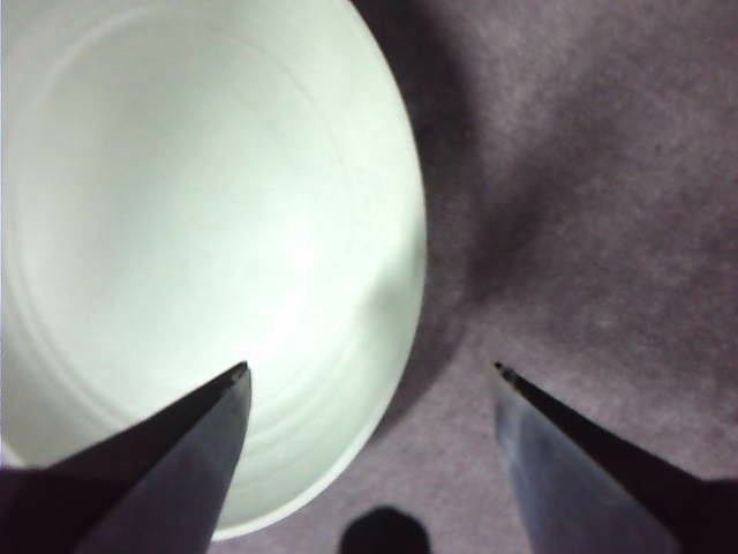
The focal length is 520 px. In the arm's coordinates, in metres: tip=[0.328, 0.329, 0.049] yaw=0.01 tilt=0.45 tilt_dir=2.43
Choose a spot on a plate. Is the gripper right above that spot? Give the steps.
Plate: pixel (213, 210)
Going straight down, the gripper lands at: (388, 367)
Offset right in the picture ≈ -0.069 m
Offset up in the picture ≈ 0.043 m
Picture right, in the arm's axes = (cos(yaw), sin(yaw)) = (cos(0.01), sin(0.01)) = (1.000, 0.010)
Picture up, in the arm's axes = (-sin(yaw), cos(yaw)) = (-0.010, 1.000)
Move = offset right × picture right + offset up × picture up = -0.069 × (1.000, 0.010) + 0.043 × (-0.010, 1.000) = (-0.069, 0.042) m
Target = tip + move = (0.328, 0.329) + (-0.069, 0.042) = (0.259, 0.371) m
Length of the move = √((-0.069)² + 0.042²) = 0.081 m
Lined up (within 0.02 m)? 0.081 ≥ 0.02, so no
